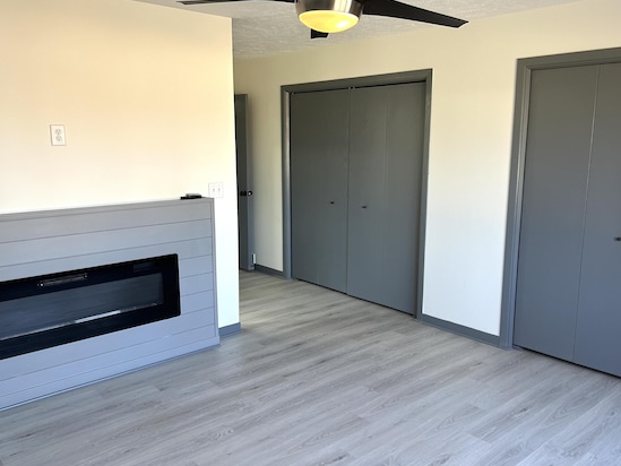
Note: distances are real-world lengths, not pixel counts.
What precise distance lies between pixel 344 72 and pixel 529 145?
184cm

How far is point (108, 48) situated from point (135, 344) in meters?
1.87

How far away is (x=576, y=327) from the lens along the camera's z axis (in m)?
3.35

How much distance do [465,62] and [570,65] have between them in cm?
74

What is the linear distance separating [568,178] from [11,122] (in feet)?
11.0

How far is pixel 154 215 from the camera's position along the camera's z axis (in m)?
3.27

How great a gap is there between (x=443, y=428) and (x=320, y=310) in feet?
6.53

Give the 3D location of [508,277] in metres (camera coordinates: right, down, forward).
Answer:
(1.42, 0.32, 3.59)

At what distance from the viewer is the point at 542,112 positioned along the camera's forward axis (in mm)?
3324

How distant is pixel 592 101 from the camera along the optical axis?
10.1 ft

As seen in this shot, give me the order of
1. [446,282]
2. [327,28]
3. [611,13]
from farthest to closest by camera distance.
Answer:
[446,282] > [611,13] > [327,28]

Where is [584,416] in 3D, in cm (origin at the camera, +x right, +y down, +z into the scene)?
(151, 101, 278)

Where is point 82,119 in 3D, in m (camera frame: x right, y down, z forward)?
(-1.37, -0.68, 3.03)

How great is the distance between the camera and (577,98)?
10.3 feet

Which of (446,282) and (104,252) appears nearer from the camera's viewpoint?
(104,252)

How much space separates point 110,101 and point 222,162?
870mm

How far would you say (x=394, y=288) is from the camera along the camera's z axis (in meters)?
4.52

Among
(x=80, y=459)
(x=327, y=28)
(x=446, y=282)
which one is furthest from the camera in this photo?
(x=446, y=282)

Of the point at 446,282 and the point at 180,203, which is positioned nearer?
the point at 180,203

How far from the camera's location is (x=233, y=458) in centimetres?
242

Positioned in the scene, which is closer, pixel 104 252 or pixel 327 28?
pixel 327 28

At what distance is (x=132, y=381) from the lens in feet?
10.4

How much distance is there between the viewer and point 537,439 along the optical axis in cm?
257
